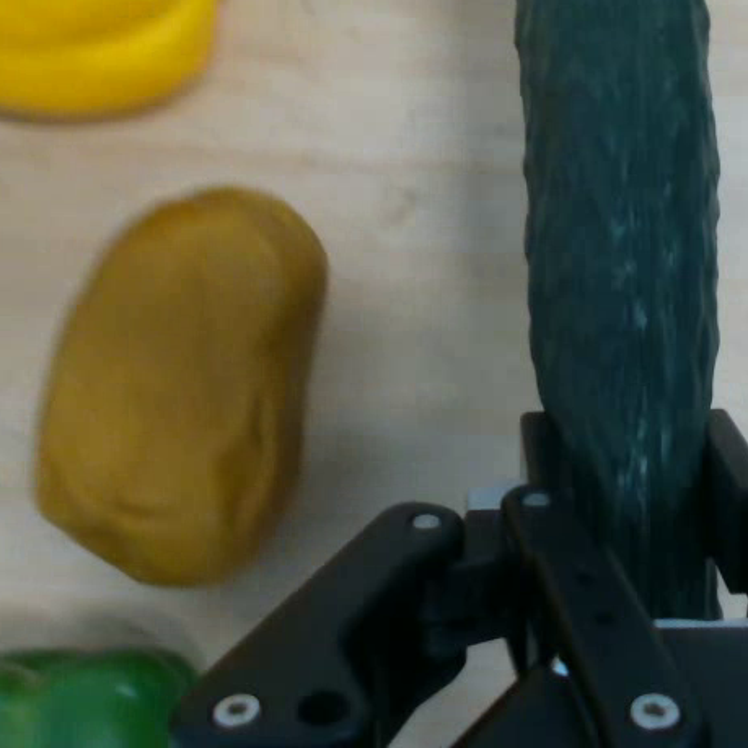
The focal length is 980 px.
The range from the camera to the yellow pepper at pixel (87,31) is 23.6 cm.
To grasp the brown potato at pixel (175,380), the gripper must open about 5.7 cm.
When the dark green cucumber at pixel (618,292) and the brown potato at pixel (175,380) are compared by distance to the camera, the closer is the dark green cucumber.
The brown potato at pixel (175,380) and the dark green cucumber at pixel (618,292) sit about 10.3 cm from each other.
